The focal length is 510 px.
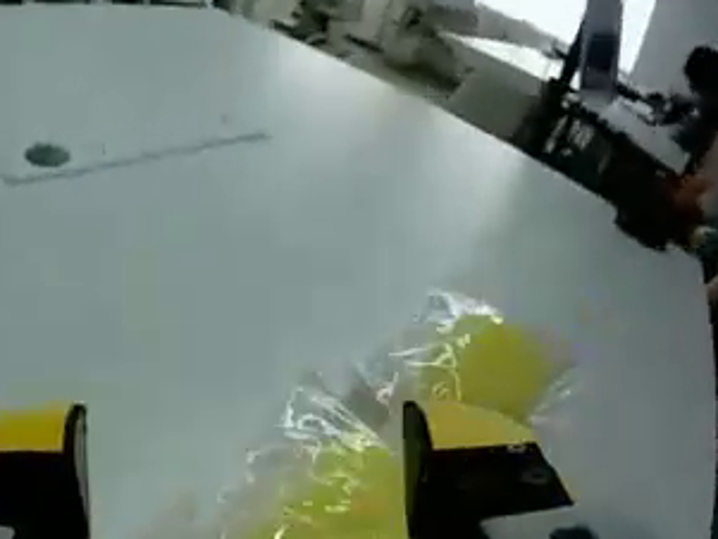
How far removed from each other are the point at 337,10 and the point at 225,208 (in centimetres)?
451.7

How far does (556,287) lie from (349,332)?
0.25 metres

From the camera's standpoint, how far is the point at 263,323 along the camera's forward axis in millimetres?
309

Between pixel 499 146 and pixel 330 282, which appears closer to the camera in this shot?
pixel 330 282

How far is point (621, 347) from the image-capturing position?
0.43m

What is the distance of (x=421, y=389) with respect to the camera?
1.016ft

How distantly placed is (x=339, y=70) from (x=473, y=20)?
4.16m

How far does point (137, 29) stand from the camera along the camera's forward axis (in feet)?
2.41

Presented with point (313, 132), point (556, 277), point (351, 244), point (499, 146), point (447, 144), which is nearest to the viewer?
point (351, 244)

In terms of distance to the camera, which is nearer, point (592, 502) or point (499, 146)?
point (592, 502)

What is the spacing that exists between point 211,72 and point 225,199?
33.7cm

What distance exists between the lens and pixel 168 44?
2.324 feet

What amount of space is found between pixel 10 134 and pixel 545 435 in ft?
1.61

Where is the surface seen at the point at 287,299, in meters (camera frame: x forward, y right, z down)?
(0.335, -0.047, 0.020)

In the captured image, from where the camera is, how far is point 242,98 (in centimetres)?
60.3

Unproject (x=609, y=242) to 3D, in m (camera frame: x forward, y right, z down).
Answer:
(0.626, 0.342, -0.021)

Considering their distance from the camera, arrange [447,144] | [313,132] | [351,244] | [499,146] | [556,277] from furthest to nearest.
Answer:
[499,146], [447,144], [313,132], [556,277], [351,244]

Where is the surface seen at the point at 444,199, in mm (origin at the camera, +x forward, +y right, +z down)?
(552, 96, -75)

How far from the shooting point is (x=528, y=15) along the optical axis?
163.57 inches

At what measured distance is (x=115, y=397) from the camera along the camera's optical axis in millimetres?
226

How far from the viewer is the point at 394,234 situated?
0.45 m

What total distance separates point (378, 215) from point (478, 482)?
401mm

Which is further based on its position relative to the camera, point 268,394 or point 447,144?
point 447,144
